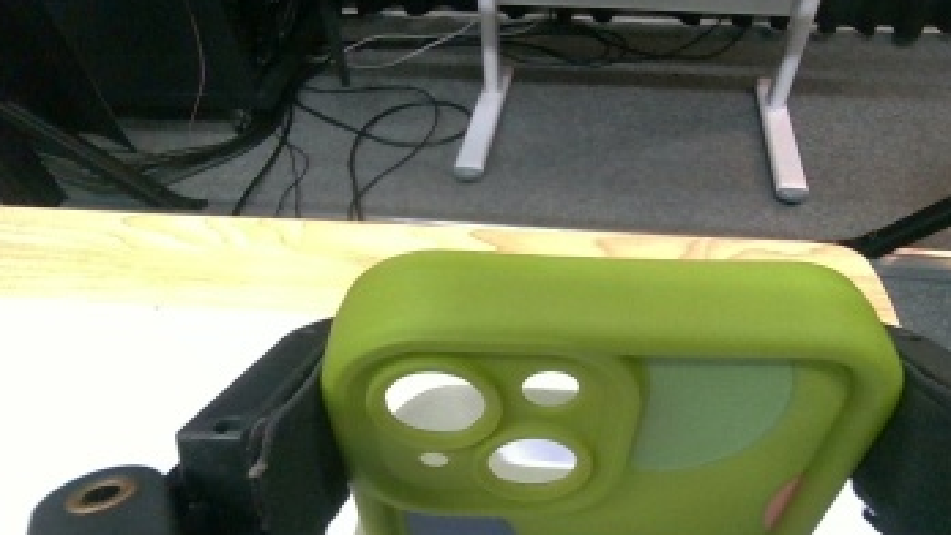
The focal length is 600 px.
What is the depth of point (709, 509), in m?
0.090
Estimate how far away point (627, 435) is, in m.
0.077
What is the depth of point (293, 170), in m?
1.464
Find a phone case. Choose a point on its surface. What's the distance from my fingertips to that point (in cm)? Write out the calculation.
Where the fingertips would meet: pixel (581, 352), depth ≈ 11.2 cm
Phone case: pixel (610, 418), depth ≈ 7.6 cm
Ahead = object depth - fingertip depth = 7.6 - 11.2 = -3.6 cm
Right of the fingertips ≈ 0.1 cm
Down from the fingertips ≈ 0.6 cm
Straight-line distance = √(ahead² + right² + down²) = √((-3.6)² + 0.1² + 0.6²) = 3.7 cm
